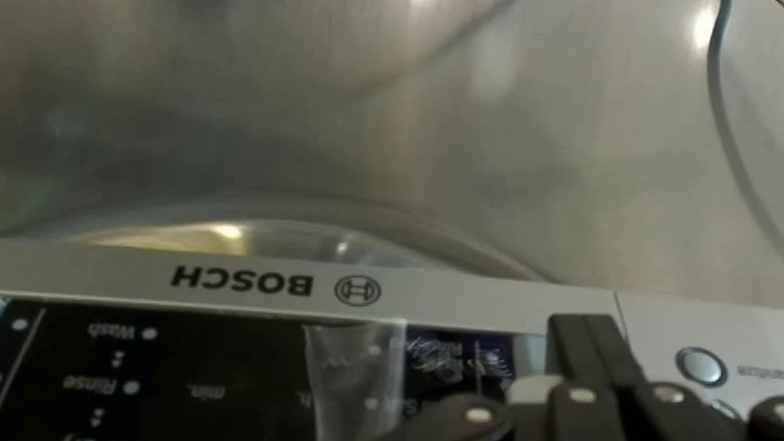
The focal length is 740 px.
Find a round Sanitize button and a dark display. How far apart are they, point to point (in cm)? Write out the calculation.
Round Sanitize button: pixel (701, 365), depth ≈ 18.7 cm
Dark display: pixel (199, 403), depth ≈ 16.0 cm
Offset in the image plane ≈ 11.9 cm
Depth offset = 18.7 − 16.0 = 2.7 cm
Straight-line distance = √(offset in the image plane² + depth offset²) = √(11.9² + 2.7²) = 12.2 cm
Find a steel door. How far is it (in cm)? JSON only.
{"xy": [420, 142], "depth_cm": 29.7}
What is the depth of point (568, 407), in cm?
12.4
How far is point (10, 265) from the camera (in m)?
0.180
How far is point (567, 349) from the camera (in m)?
0.151
